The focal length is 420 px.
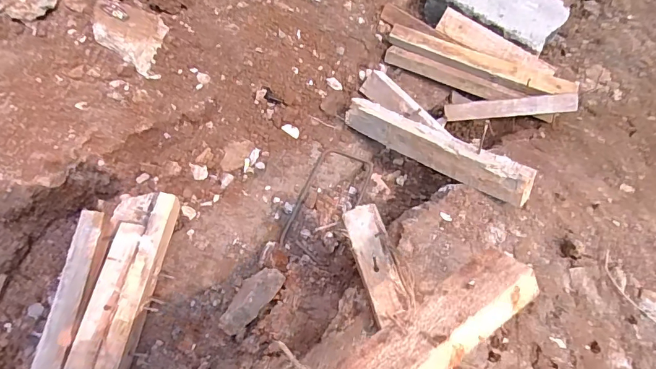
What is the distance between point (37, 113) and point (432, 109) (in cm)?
77.7

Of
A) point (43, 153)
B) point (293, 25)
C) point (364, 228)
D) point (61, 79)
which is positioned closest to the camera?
point (364, 228)

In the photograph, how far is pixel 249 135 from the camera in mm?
881

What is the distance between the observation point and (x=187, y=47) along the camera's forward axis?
0.846m

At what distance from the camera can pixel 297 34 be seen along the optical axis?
3.089 ft

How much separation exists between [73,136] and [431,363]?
2.160 feet

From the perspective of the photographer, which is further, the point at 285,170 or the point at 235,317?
the point at 285,170

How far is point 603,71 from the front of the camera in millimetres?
1043

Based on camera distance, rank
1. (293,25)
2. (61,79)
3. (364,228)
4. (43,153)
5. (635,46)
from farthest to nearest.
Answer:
1. (635,46)
2. (293,25)
3. (61,79)
4. (43,153)
5. (364,228)

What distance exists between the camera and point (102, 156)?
28.30 inches

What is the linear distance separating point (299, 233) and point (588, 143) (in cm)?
61.2

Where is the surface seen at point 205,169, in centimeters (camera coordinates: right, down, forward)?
(-24.3, -3.0, 83.3)

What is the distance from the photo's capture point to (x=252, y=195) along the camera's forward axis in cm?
82.8

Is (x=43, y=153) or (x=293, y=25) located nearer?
(x=43, y=153)

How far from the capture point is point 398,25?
1.006 meters

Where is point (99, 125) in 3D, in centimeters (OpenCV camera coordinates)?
(-39.2, -10.2, 72.4)

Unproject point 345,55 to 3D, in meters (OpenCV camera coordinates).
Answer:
(0.041, -0.299, 0.977)

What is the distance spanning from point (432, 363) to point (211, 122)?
640 millimetres

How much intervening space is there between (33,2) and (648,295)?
3.783ft

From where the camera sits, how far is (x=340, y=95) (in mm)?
941

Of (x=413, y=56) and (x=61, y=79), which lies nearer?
(x=61, y=79)

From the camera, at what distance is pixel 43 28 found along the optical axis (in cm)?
79.5

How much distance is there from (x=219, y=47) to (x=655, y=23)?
1.256 meters
